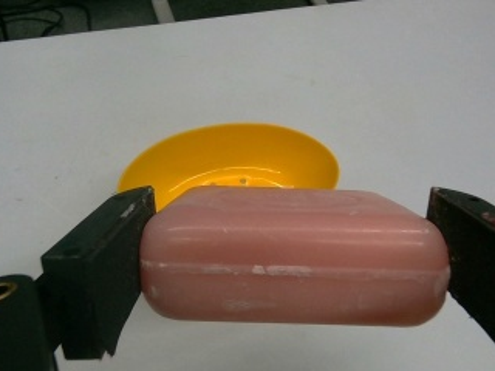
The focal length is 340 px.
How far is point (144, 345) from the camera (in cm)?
19.2
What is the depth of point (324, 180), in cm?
21.0
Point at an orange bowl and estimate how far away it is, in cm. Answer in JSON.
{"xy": [231, 158], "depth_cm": 22.5}
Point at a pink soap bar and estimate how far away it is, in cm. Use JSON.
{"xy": [293, 257], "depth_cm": 7.3}
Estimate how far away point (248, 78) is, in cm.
32.2
